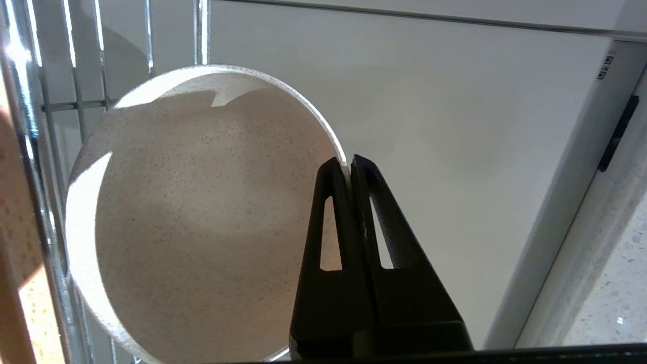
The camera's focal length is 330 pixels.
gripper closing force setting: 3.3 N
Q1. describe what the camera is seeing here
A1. A black two-fingered gripper is at the rim of a round, speckled off-white dish, with a metal wire rack and a plain pale panel behind it.

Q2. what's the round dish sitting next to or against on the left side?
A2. It's against a shiny metal wire rack.

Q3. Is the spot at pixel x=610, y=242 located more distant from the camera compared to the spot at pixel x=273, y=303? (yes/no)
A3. yes

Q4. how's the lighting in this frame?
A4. bright, with hard shadows

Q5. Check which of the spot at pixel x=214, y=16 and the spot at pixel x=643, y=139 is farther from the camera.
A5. the spot at pixel x=214, y=16

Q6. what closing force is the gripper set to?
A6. The gripper's closing force is set to 3.3 N.

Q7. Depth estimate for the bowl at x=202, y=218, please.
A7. about 18.0cm

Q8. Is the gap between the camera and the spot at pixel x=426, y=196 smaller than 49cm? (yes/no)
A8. yes

